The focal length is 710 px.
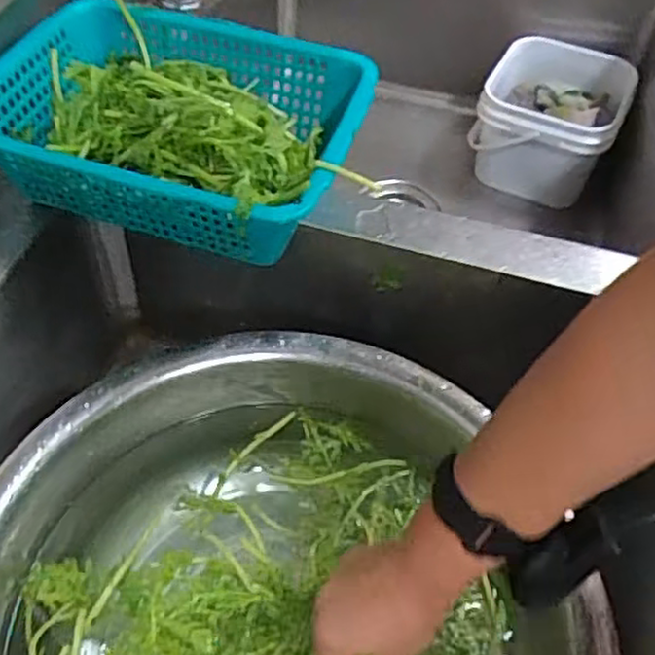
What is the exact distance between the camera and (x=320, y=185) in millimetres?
488

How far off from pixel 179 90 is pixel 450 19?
0.673 m

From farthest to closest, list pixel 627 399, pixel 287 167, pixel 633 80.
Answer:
pixel 633 80 > pixel 287 167 > pixel 627 399

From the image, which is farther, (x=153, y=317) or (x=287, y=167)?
(x=153, y=317)

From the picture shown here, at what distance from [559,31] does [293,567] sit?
805 mm

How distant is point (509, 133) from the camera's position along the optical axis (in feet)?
3.020

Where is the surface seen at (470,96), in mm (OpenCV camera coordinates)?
(224, -361, 1106)

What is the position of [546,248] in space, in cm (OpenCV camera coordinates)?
(18.0, -6.5, 58.9)

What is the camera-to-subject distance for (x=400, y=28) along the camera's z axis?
3.621 ft

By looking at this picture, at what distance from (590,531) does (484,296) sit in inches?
9.06

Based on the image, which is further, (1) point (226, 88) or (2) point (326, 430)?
(2) point (326, 430)

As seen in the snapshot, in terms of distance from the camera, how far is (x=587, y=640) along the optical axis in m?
0.501

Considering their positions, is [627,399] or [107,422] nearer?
[627,399]

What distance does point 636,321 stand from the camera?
35.5 centimetres

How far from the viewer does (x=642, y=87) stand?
93.5 centimetres

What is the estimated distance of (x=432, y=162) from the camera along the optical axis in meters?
1.121

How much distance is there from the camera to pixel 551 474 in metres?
0.394

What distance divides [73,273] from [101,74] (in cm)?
22.6

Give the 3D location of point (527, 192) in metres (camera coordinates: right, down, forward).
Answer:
(0.286, -0.194, 1.022)

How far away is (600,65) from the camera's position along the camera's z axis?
3.214 feet

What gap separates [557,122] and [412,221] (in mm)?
399

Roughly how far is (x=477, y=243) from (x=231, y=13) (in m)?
0.493

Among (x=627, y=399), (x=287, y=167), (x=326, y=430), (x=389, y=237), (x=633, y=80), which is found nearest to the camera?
(x=627, y=399)
